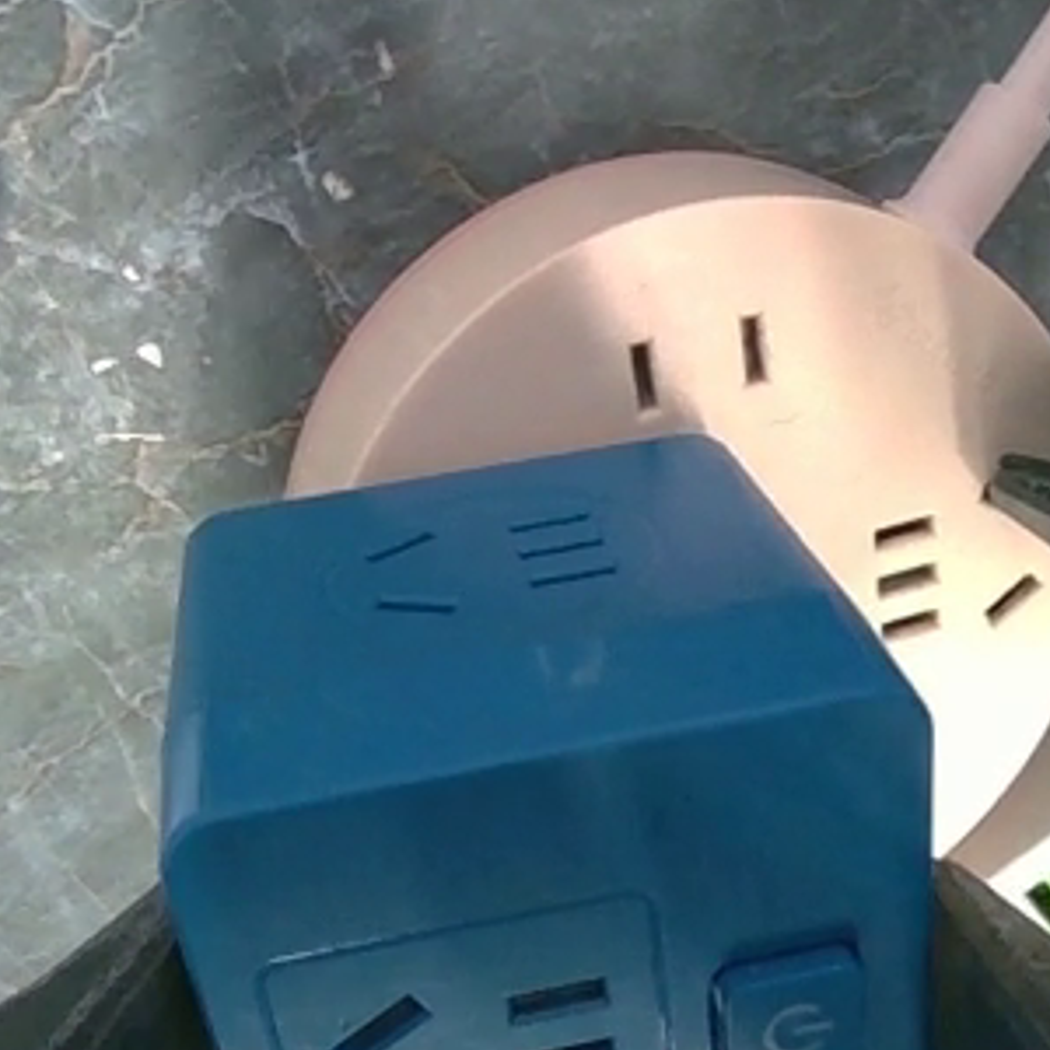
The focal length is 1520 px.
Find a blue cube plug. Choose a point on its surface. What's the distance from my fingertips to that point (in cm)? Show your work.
Where the fingertips would meet: at (581, 898), depth ≈ 14.9 cm
Blue cube plug: at (547, 915), depth ≈ 11.6 cm
Forward = object depth − fingertip depth = 11.6 − 14.9 = -3.3 cm
Right of the fingertips ≈ -0.2 cm
Down from the fingertips ≈ -0.3 cm
Total distance = √(forward² + right² + down²) = √((-3.3)² + (-0.2)² + (-0.3)²) = 3.3 cm
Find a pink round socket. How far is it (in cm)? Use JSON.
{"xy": [740, 355], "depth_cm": 16.7}
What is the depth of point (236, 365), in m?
0.19
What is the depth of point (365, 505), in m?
0.15
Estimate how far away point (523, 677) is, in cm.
11.8
